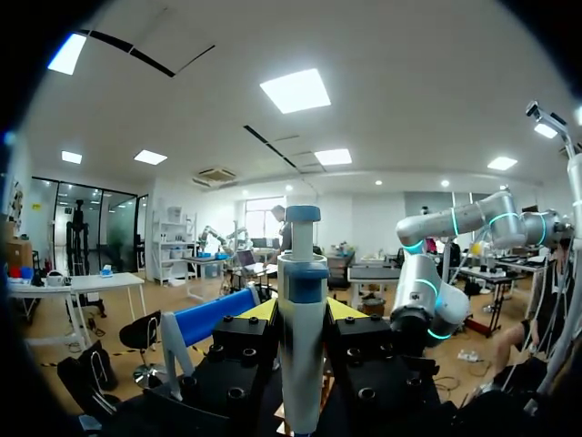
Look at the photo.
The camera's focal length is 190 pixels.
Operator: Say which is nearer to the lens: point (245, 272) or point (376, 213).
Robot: Point (245, 272).
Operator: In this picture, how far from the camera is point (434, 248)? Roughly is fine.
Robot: 4.5 meters.
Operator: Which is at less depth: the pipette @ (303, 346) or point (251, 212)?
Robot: The pipette @ (303, 346).
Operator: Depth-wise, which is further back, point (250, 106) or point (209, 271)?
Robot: Point (209, 271).
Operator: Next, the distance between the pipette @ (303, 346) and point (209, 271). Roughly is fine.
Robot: 5.5 meters.
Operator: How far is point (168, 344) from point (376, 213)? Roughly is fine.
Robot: 5.5 meters.
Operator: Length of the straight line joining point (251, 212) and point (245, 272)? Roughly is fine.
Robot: 4.4 meters.
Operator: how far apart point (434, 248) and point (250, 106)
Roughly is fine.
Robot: 5.4 meters.
